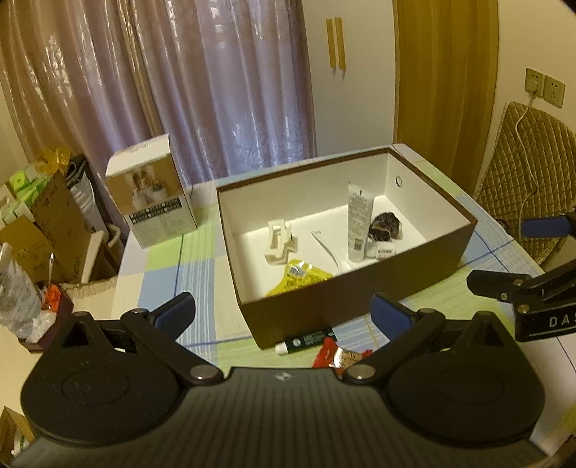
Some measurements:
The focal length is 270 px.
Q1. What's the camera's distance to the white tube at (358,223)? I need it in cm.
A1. 38.4 cm

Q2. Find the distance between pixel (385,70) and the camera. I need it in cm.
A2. 65.9 cm

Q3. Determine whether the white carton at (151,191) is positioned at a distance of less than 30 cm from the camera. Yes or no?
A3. no

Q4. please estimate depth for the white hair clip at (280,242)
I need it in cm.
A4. 45.5 cm

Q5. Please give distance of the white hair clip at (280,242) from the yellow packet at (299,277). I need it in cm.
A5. 7.4 cm

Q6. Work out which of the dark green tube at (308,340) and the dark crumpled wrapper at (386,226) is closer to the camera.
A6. the dark green tube

